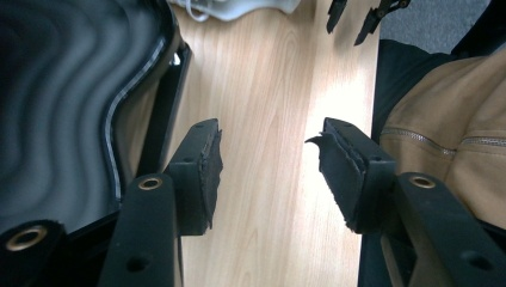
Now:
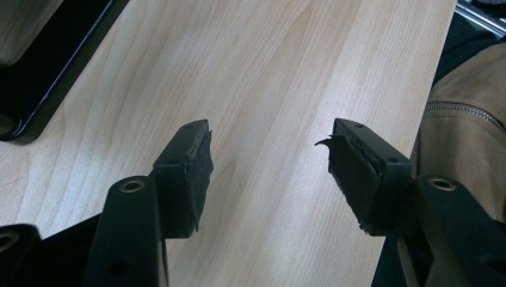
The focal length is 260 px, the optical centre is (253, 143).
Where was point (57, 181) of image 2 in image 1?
hidden
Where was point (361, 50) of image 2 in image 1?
[319, 123]
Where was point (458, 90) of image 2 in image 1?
[402, 116]
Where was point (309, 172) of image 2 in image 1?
[305, 212]
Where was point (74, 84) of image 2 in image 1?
hidden
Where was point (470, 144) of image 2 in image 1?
[411, 160]
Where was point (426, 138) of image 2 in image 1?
hidden
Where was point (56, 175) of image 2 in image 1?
hidden
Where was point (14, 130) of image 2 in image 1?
hidden
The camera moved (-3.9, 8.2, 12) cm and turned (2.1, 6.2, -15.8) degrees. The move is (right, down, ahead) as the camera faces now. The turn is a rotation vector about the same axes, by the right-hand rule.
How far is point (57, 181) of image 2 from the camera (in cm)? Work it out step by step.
Match in image 1: hidden, so can't triangulate
Depth ≈ 16.9 cm
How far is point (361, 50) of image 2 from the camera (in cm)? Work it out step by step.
Match in image 1: (319, 123)
Lens distortion: small
Corrected for the turn = (319, 123) rotated by (-2.1, -6.2, 15.8) degrees = (292, 147)
Disparity in y = 147 - 50 = 97 px
Pixels from centre = 147 - 143 = 4 px
Depth = (focal length × move down - pixels from centre × move ahead) / disparity = (260 × 8.2 - 4 × 12) / 97 = (2132 - 48) / 97 = 2084 / 97 = 21.5 cm
